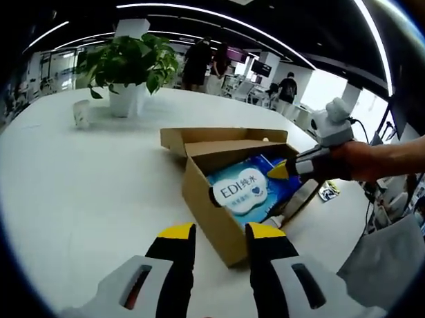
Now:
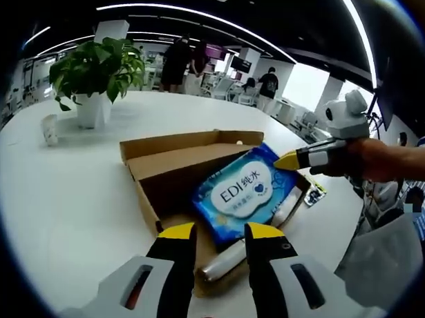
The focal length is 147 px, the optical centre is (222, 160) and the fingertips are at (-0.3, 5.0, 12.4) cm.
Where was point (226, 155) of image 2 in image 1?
[257, 146]
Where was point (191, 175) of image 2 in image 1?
[227, 159]
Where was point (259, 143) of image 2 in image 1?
[283, 140]
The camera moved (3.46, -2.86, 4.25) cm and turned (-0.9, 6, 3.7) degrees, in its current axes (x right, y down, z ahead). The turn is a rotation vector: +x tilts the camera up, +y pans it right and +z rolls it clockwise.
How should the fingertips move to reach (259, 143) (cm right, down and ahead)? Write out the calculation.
Same point in image 1: (283, 140)
Lens distortion: small
Without the rotation = (283, 140) rotated by (0.9, -6, -3.7) degrees = (264, 135)
Shift in y = 135 - 143 = -8 px, too small to triangulate
Estimated depth ≈ 35.8 cm
Right of the camera ≈ 9.3 cm
Down from the camera ≈ -4.4 cm
From the fingertips = (right, down, depth) - fingertips = (9.3, -4.4, 35.8) - (-0.3, 5.0, 12.4) = (9.6, -9.4, 23.4) cm
Between the fingers? no
